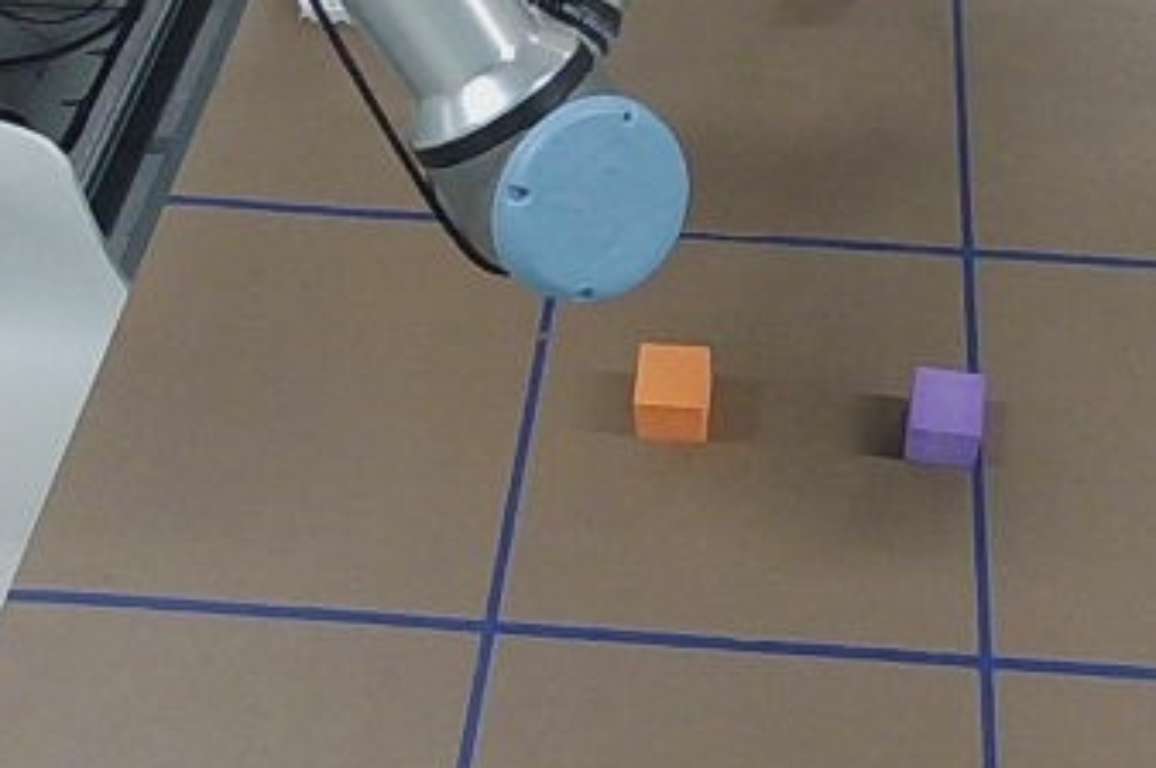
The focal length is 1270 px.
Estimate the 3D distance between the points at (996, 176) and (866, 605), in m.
0.479
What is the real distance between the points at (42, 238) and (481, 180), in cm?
104.1
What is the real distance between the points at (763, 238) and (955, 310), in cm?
19.9
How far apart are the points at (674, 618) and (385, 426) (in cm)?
31.2
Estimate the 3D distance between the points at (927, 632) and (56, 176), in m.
1.064
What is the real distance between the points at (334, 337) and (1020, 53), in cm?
78.0
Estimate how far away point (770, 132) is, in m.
1.325
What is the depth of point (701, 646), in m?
1.011
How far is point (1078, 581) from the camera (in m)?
1.043
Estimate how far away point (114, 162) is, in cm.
228.7
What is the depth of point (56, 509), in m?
1.080
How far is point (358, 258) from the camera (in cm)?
122.6
